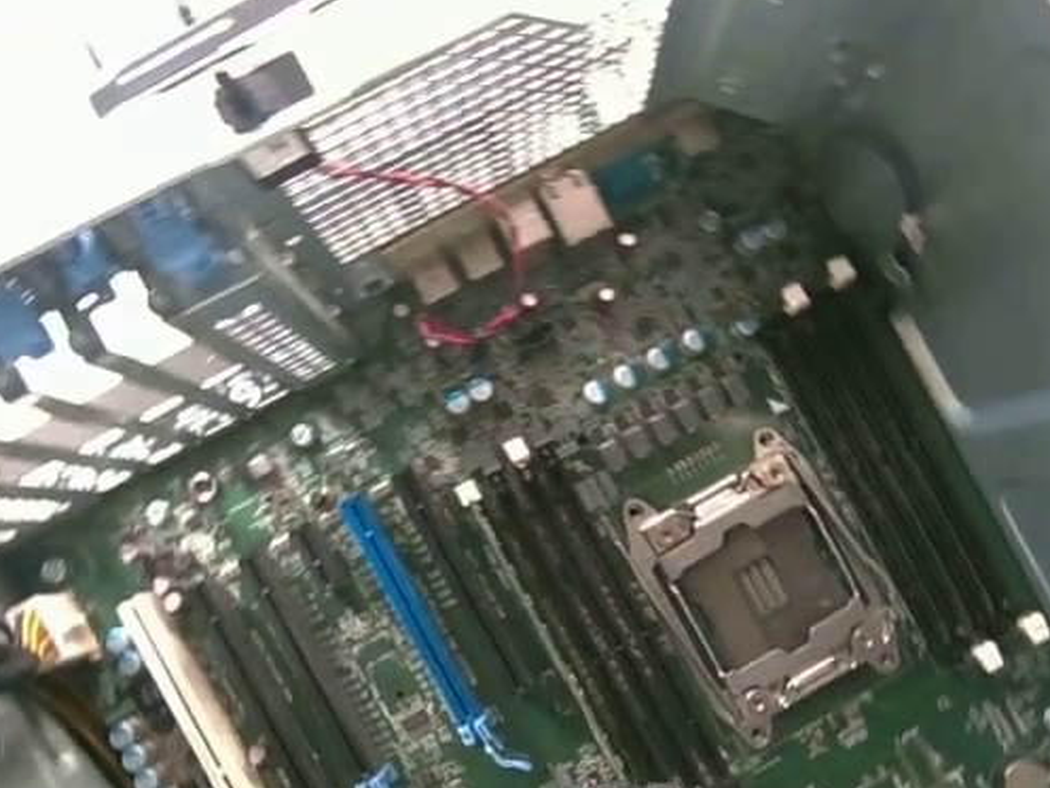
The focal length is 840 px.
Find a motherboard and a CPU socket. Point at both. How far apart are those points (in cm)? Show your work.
Motherboard: pixel (650, 543), depth ≈ 30.6 cm
CPU socket: pixel (769, 587), depth ≈ 31.0 cm
Gap across the image ≈ 4.8 cm
Depth gap = 31.0 - 30.6 = 0.4 cm
Total distance = √(gap across the image² + depth gap²) = √(4.8² + 0.4²) = 4.8 cm
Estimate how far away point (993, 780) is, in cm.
31.4
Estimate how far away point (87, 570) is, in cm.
29.8
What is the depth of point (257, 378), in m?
0.27
